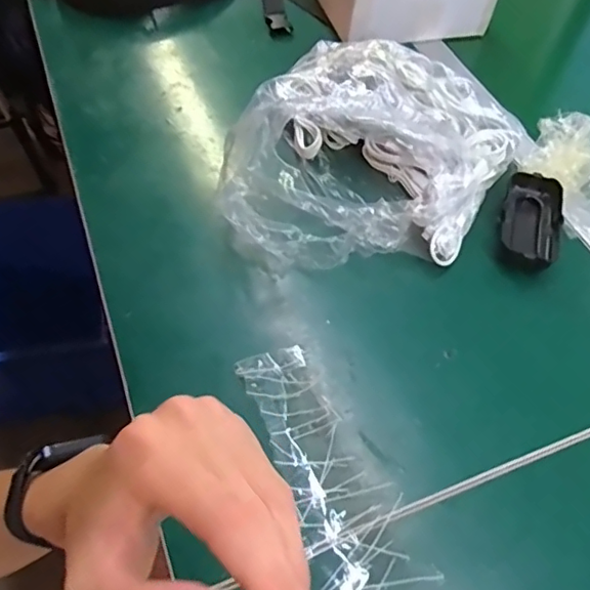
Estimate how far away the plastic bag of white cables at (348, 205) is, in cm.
53.9
